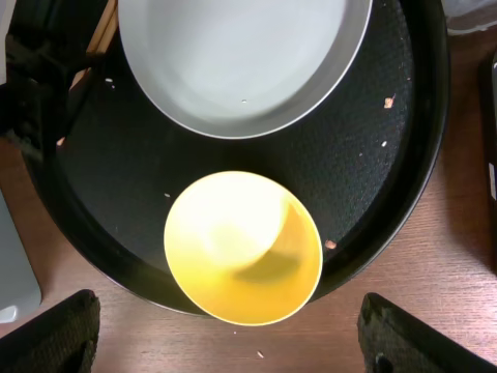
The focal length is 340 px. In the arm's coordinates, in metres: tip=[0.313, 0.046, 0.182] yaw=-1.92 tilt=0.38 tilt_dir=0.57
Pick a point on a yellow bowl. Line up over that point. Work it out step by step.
Yellow bowl: pixel (242, 242)
Going straight down, the gripper lands at: (299, 185)
Gap right in the picture ≈ -0.045 m
Gap up in the picture ≈ -0.054 m
Picture right, in the arm's axes = (cos(yaw), sin(yaw)) = (cos(-1.92), sin(-1.92)) = (-0.342, -0.940)
Picture up, in the arm's axes = (-sin(yaw), cos(yaw)) = (0.940, -0.342)
Move = gap right × picture right + gap up × picture up = -0.045 × (-0.342, -0.940) + (-0.054) × (0.940, -0.342) = (-0.035, 0.061) m
New position = tip + move = (0.313, 0.046) + (-0.035, 0.061) = (0.278, 0.107) m
Length of the move = √((-0.035)² + 0.061²) = 0.070 m
Lined up to begin with (within 0.02 m)? 0.070 ≥ 0.02, so no
